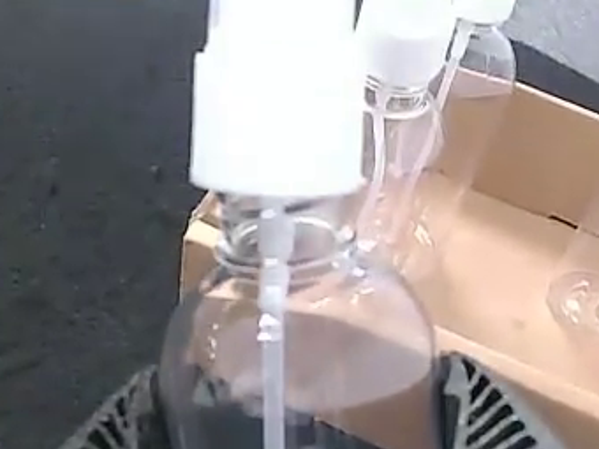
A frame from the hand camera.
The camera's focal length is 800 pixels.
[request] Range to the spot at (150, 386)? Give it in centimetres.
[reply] 12.0 cm
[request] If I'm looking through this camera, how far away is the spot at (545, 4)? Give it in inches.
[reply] 25.3 in
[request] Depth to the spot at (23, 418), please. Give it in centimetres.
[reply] 22.7 cm
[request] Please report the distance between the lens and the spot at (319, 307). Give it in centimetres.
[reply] 10.3 cm
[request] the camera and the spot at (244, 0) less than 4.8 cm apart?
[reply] no
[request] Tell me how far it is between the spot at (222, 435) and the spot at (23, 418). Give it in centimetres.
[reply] 13.9 cm
